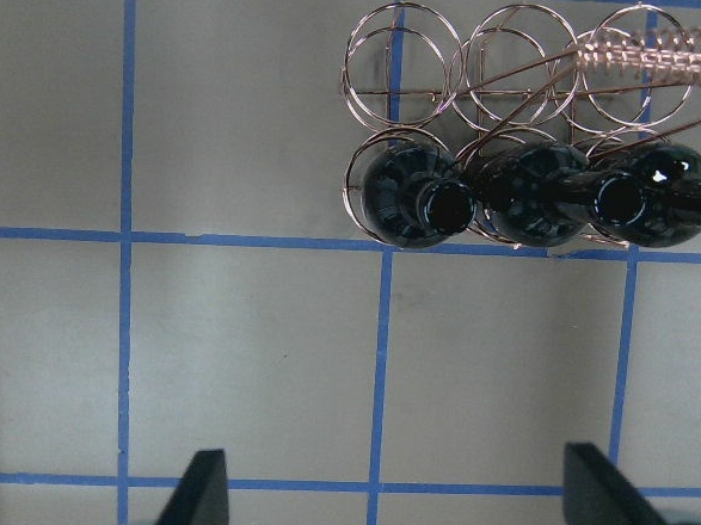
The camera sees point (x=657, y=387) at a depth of fifty-four centimetres.
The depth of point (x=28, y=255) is fifty-one centimetres.
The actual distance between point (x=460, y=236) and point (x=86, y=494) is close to forty-four centimetres.
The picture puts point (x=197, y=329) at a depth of fifty-three centimetres.
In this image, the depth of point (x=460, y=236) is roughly fifty-two centimetres.
